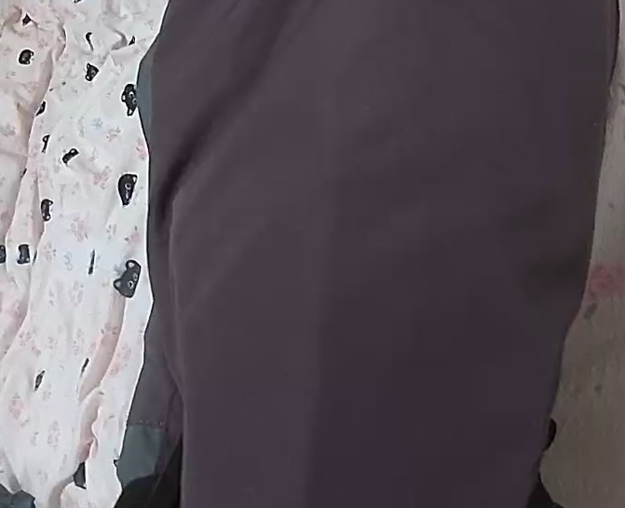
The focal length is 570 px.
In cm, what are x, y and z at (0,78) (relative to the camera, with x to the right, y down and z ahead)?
(-59.1, -33.4, 94.8)

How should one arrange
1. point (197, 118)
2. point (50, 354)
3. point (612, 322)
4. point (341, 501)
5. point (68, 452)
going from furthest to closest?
point (50, 354), point (68, 452), point (612, 322), point (197, 118), point (341, 501)

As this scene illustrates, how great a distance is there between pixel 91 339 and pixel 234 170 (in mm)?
410

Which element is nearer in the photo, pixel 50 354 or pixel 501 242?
pixel 501 242

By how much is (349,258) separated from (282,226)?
0.046ft

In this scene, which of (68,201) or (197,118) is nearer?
(197,118)

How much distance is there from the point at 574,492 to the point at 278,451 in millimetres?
112

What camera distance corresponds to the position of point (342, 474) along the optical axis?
0.085m

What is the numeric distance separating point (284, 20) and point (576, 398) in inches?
5.21

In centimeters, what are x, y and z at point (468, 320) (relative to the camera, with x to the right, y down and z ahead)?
(2.5, 1.1, 9.0)

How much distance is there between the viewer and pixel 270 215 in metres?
0.101

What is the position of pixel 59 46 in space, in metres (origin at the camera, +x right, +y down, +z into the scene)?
(-0.429, -0.353, 0.870)

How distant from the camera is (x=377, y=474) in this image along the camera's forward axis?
84 mm

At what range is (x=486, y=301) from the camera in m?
0.091

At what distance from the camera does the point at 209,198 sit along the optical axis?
0.110 metres

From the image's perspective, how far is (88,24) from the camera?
0.768m

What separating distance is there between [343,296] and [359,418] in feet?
0.063

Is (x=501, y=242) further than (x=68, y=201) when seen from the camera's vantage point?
No

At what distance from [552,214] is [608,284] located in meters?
0.080

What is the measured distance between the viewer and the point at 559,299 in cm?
9.3

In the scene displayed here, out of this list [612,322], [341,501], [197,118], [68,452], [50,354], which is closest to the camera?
[341,501]

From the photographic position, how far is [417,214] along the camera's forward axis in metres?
0.093

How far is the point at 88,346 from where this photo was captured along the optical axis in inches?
18.35
